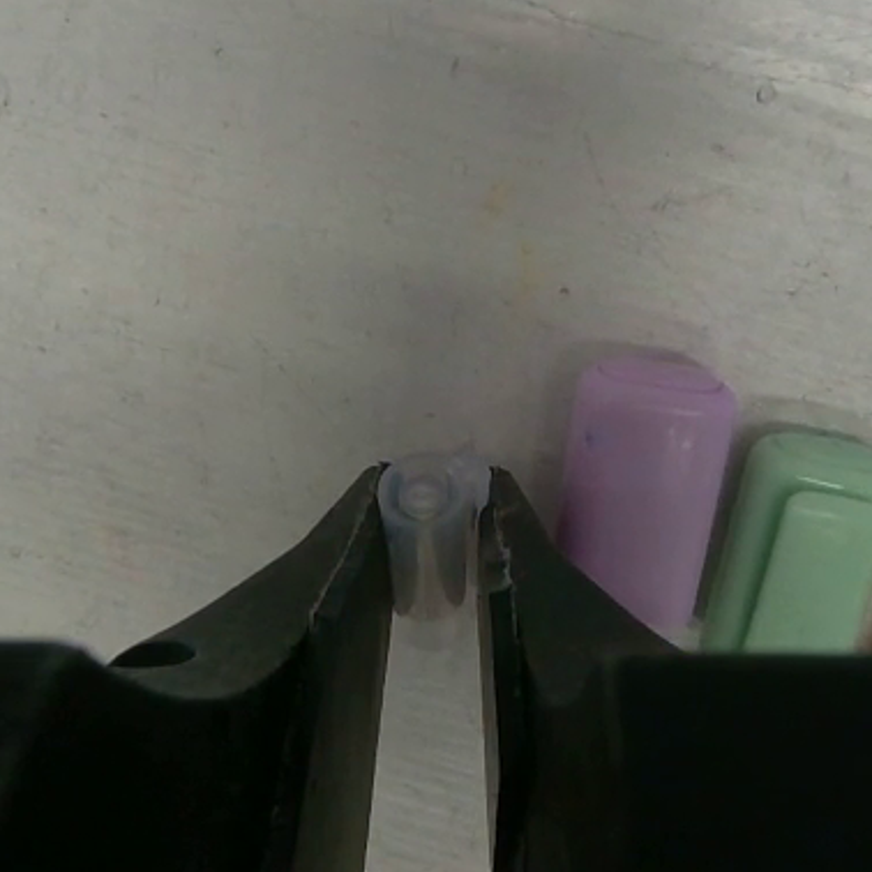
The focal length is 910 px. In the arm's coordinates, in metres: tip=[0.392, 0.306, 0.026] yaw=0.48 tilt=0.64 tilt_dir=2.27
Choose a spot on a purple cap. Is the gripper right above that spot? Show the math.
Purple cap: at (651, 423)
Going straight down, the gripper lands at: (437, 492)
Offset right in the image ≈ 0.034 m
Offset up in the image ≈ 0.017 m
Image right, in the arm's axes = (cos(yaw), sin(yaw)) = (cos(0.48), sin(0.48)) = (0.887, 0.462)
Image up, in the arm's axes = (-sin(yaw), cos(yaw)) = (-0.462, 0.887)
Move = offset right × image right + offset up × image up = 0.034 × (0.887, 0.462) + 0.017 × (-0.462, 0.887) = (0.022, 0.031) m
New position = tip + move = (0.392, 0.306) + (0.022, 0.031) = (0.414, 0.337) m
Length of the move = √(0.022² + 0.031²) = 0.038 m
Lined up (within 0.02 m)? 0.038 ≥ 0.02, so no
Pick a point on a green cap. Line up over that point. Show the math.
Green cap: at (822, 499)
Going straight down, the gripper lands at: (437, 492)
Offset right in the image ≈ 0.059 m
Offset up in the image ≈ 0.007 m
Image right, in the arm's axes = (cos(yaw), sin(yaw)) = (cos(0.48), sin(0.48)) = (0.887, 0.462)
Image up, in the arm's axes = (-sin(yaw), cos(yaw)) = (-0.462, 0.887)
Move = offset right × image right + offset up × image up = 0.059 × (0.887, 0.462) + 0.007 × (-0.462, 0.887) = (0.049, 0.033) m
New position = tip + move = (0.392, 0.306) + (0.049, 0.033) = (0.441, 0.339) m
Length of the move = √(0.049² + 0.033²) = 0.059 m
Lined up already (within 0.02 m)? 0.059 ≥ 0.02, so no
